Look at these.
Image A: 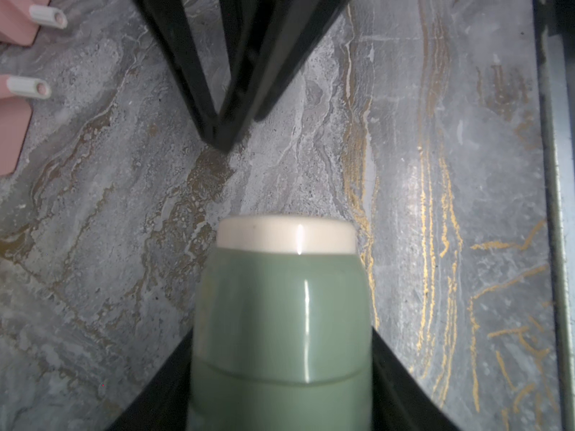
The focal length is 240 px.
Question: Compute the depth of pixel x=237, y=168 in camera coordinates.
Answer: approximately 15.0 cm

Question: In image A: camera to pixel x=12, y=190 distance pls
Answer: approximately 16.4 cm

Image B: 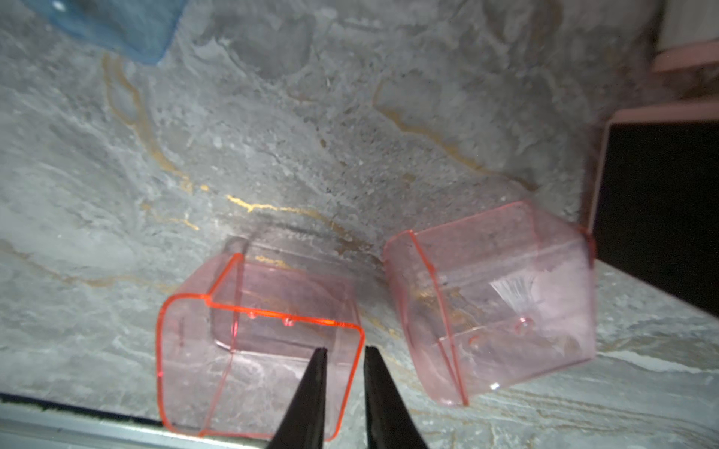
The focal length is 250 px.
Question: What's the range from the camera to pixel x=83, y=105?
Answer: approximately 8.4 cm

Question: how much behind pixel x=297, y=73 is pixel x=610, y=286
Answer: approximately 2.6 cm

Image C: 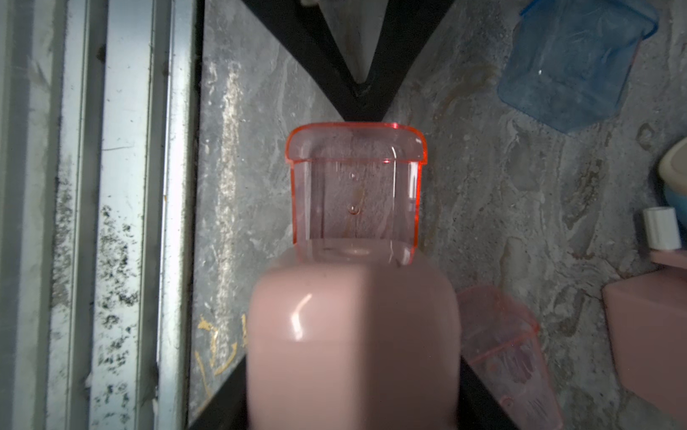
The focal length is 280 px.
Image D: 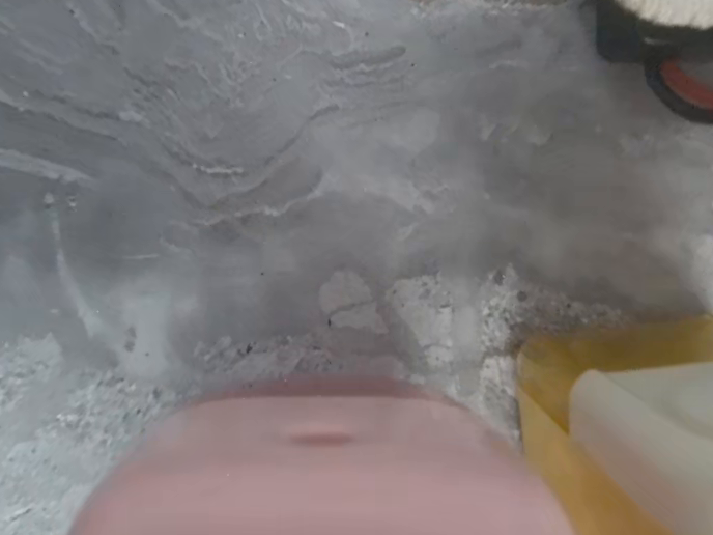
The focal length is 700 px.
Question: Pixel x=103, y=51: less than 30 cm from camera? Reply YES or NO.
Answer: YES

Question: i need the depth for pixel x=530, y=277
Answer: approximately 15.8 cm

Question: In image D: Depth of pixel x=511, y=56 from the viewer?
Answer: approximately 15.3 cm

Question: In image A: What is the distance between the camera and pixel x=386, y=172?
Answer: approximately 14.2 cm

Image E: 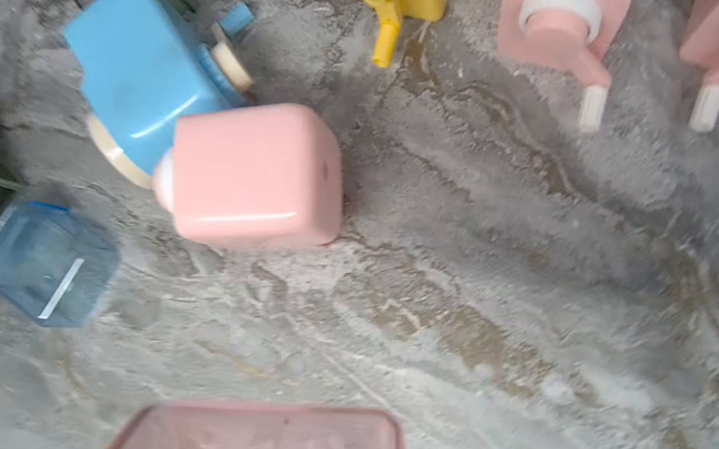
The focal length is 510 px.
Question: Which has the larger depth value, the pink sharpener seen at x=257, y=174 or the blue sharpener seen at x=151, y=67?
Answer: the blue sharpener

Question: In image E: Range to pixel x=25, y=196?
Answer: approximately 33.5 cm

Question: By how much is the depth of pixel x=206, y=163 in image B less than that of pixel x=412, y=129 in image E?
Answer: 20.4 cm

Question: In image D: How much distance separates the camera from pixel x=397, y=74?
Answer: approximately 15.2 cm

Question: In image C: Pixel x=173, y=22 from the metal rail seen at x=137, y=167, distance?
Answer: approximately 6.7 cm

